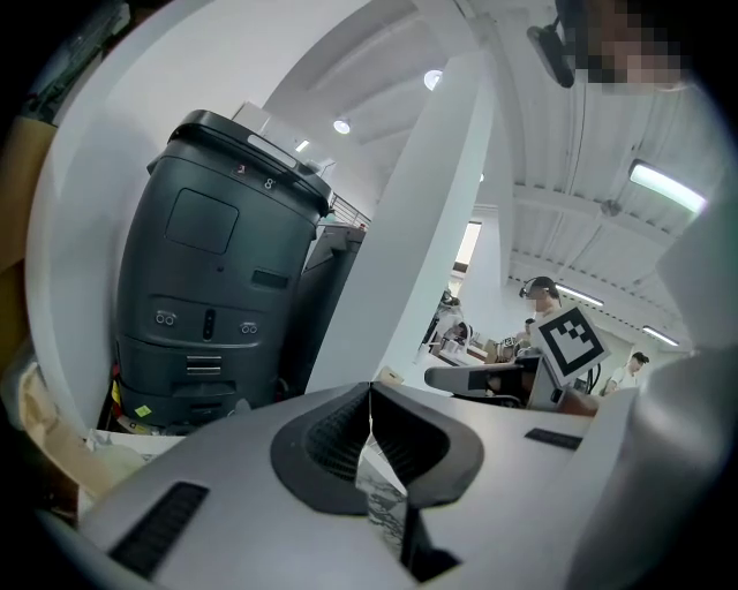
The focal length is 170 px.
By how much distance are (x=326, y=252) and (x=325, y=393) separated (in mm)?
819

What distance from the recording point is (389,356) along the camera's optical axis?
0.431 meters

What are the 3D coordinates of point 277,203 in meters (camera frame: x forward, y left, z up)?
(0.410, 0.245, 0.253)

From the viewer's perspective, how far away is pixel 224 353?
411mm

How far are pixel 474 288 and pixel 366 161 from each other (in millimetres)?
5598

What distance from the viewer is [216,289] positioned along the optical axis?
0.359 metres

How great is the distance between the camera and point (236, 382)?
46.1 cm

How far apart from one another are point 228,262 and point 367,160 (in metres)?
6.656

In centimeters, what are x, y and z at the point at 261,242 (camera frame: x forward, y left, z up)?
(41.4, 28.5, 14.4)

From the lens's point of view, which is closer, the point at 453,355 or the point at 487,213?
the point at 453,355

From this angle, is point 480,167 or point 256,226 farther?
point 480,167

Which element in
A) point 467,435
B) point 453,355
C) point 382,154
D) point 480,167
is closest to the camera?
point 467,435

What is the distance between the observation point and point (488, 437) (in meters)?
0.041

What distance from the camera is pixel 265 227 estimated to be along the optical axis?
0.409 m

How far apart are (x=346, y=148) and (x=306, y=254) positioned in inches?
243.41

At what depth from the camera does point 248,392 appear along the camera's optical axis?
503mm

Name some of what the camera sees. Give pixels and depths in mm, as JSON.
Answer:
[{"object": "dark grey bin-like machine", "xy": [220, 288], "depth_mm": 368}]

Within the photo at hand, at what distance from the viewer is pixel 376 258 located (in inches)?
19.61
